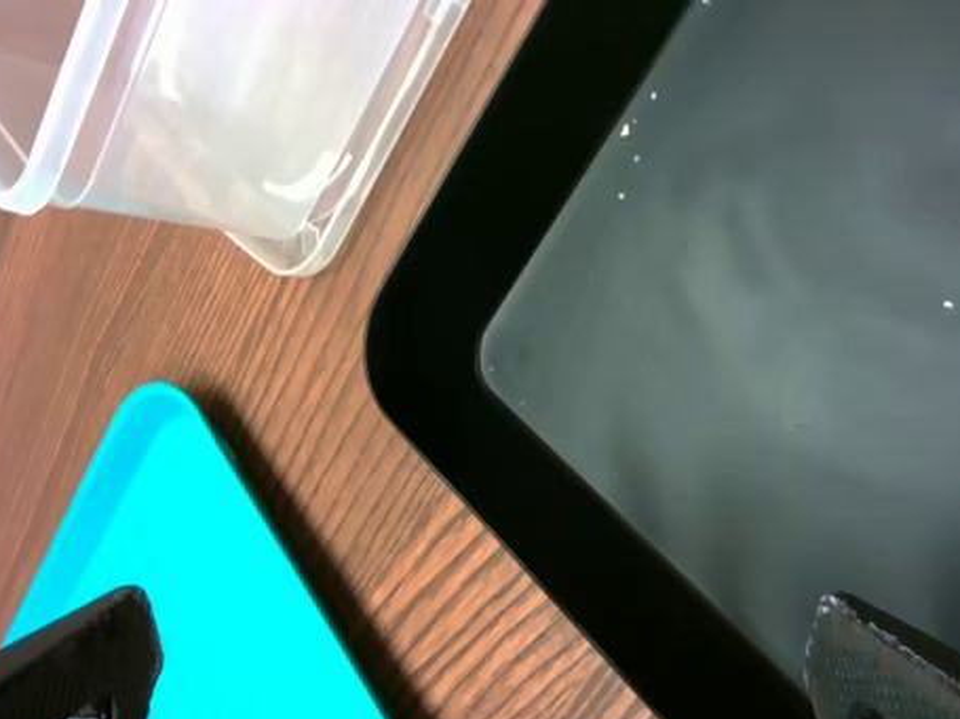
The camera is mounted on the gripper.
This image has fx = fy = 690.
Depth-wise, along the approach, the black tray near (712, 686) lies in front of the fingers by 4.1cm.
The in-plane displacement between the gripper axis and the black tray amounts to 5.3cm to the right and 5.8cm down.
